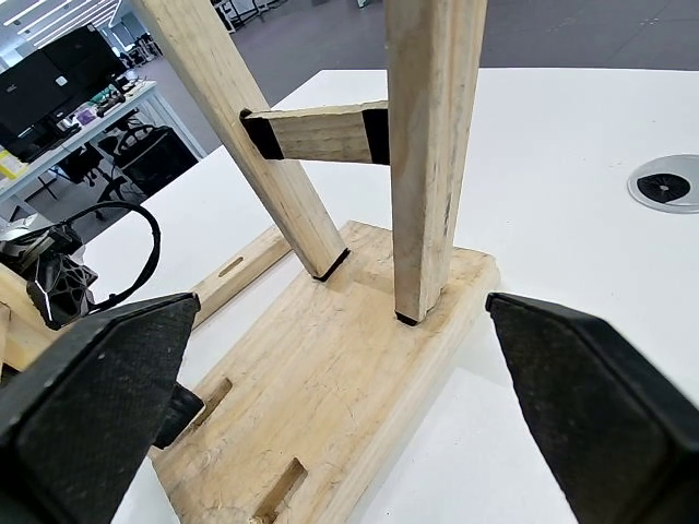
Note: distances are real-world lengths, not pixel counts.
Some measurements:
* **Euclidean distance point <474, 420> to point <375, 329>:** 73mm
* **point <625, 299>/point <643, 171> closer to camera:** Point <625, 299>
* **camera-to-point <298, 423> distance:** 186mm
